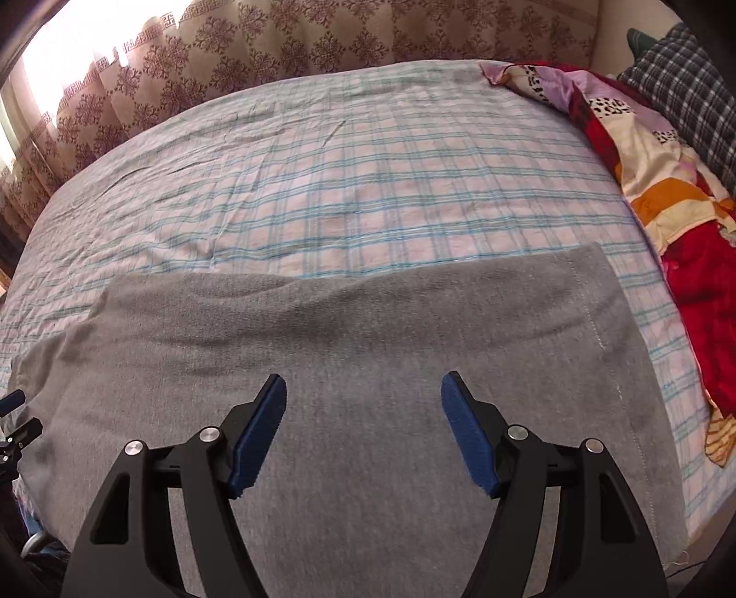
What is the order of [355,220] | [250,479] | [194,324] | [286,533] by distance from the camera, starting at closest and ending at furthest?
[250,479] < [286,533] < [194,324] < [355,220]

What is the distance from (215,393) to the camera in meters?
0.162

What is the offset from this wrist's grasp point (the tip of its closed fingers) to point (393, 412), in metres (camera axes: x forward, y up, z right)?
(0.014, -0.021, 0.014)

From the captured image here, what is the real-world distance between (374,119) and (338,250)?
0.224m

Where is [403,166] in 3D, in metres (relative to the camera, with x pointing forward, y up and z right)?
(0.253, 0.135, 0.037)

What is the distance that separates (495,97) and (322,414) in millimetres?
494

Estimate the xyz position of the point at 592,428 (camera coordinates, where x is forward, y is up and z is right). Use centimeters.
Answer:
(11.2, -7.1, 13.0)

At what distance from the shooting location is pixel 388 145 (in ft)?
0.900

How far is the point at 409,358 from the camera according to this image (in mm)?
159

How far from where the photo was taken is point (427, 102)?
0.331m

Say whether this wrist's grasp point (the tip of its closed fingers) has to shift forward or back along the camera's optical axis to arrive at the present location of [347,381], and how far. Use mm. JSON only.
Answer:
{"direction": "forward", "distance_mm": 30}

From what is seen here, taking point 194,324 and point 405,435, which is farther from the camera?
point 194,324

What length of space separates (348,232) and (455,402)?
163mm

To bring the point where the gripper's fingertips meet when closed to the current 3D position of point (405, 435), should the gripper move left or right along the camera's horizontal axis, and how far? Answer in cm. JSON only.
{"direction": "right", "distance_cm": 2.0}

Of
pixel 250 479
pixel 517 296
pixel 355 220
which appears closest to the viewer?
pixel 250 479

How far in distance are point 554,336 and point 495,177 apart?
16.8cm

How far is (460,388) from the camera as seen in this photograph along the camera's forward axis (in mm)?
99

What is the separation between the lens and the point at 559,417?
0.120 m

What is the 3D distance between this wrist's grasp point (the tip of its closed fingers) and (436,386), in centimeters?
4.2

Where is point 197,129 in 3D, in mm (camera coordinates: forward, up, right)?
(373, 316, -304)

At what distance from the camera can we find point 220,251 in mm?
230

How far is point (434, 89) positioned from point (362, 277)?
0.382 m

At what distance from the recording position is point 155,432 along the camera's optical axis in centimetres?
14.6

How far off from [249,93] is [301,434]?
618mm

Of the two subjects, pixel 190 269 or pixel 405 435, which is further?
pixel 190 269

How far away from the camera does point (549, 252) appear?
0.619ft

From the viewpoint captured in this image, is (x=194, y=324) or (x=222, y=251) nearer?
(x=194, y=324)
